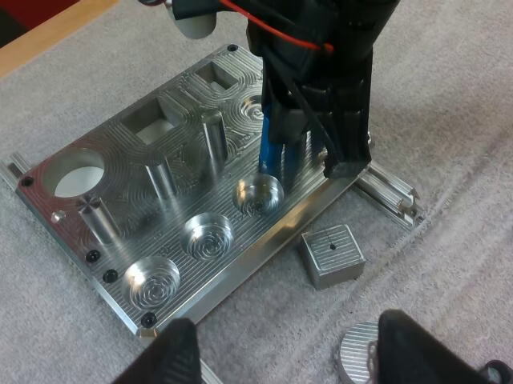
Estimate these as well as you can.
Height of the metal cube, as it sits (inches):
1.1
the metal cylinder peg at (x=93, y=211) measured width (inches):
0.7
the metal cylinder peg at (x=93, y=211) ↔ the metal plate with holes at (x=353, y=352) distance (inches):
8.0
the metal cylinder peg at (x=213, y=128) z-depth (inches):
14.5
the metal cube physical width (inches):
1.7
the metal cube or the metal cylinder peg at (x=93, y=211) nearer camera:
metal cylinder peg
